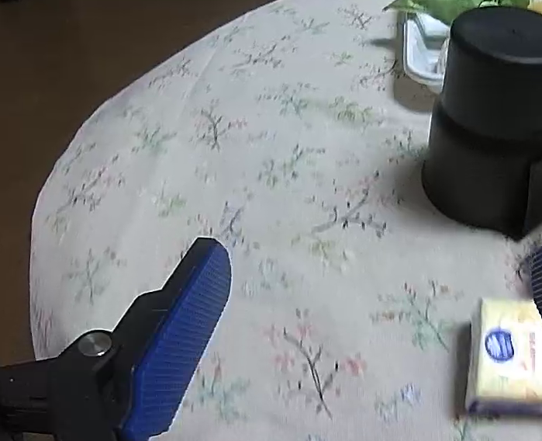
Input: Give a pixel on a yellow tissue pack, and its distance along the optical axis in centimetres.
Output: <510, 363>, 18.9 cm
Input: Is the black cylinder more in the foreground than the surface at <85, 288>? Answer yes or no.
Output: Yes
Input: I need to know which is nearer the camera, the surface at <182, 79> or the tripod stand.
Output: I don't see a tripod stand.
Input: I'm wondering how far the surface at <330, 103> is from the surface at <86, 97>. Answer in centimetres.
Output: Estimated: 117.6 cm.
